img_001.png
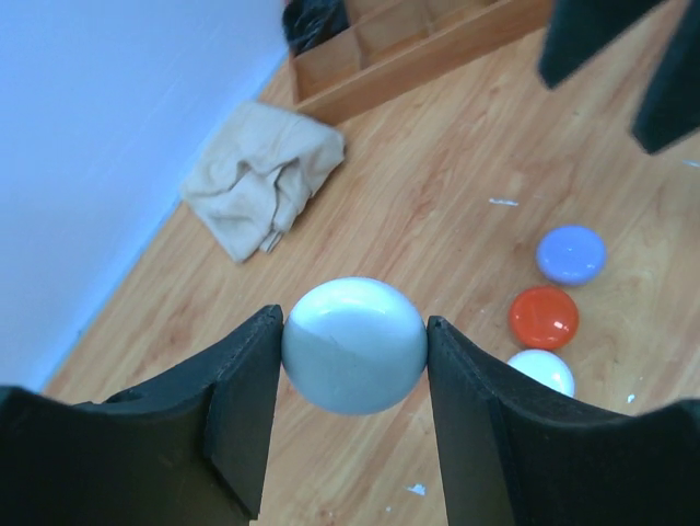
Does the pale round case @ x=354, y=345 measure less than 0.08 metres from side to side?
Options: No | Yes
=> Yes
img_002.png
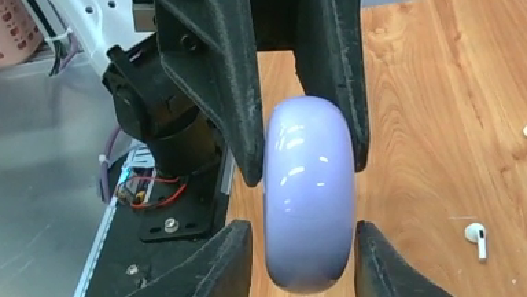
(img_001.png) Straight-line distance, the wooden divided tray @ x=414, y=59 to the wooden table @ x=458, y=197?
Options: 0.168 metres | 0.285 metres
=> 0.168 metres
